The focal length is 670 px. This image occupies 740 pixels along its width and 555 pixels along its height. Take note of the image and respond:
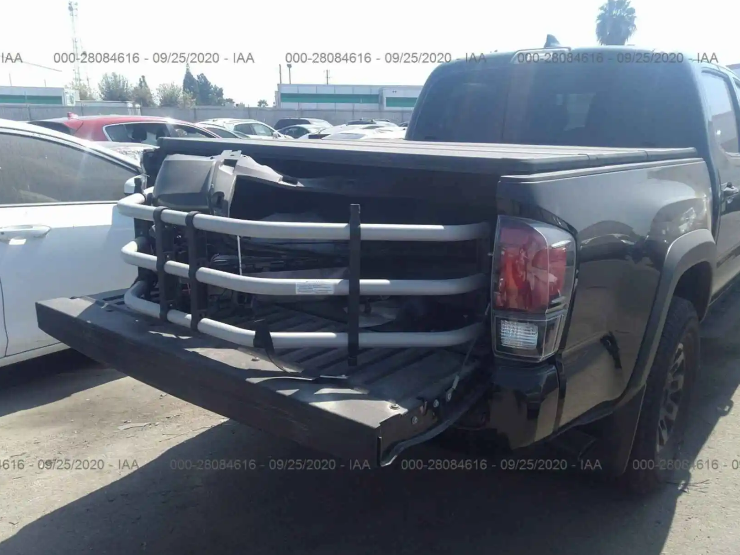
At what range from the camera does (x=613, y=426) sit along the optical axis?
8.88 feet

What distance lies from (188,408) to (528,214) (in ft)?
9.29

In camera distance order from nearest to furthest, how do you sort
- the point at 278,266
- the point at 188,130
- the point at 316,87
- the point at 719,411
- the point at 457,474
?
the point at 278,266
the point at 457,474
the point at 719,411
the point at 188,130
the point at 316,87

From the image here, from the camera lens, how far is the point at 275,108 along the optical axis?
139 feet

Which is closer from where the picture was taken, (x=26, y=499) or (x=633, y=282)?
(x=633, y=282)

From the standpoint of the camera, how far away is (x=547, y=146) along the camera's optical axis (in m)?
3.30

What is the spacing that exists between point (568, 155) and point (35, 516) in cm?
277

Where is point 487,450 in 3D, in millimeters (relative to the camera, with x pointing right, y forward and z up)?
(399, 2238, -587)

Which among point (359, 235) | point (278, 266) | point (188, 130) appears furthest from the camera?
point (188, 130)

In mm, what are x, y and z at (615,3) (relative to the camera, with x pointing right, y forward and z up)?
(16469, 44803, 18370)

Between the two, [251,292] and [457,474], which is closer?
[251,292]

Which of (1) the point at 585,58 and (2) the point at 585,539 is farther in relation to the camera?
(1) the point at 585,58

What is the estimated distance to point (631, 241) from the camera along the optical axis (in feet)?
7.82

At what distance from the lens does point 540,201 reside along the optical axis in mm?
2021

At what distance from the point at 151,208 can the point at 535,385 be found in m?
1.63

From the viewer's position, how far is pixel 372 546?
2802 millimetres

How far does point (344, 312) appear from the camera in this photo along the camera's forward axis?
2.72m

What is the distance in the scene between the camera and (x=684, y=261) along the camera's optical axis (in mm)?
2734

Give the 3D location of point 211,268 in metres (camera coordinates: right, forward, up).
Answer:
(-0.61, 2.59, 0.03)

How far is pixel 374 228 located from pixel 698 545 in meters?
1.99

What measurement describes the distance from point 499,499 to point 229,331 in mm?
1630

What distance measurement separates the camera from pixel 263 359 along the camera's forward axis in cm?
235

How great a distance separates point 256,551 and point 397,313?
3.91ft
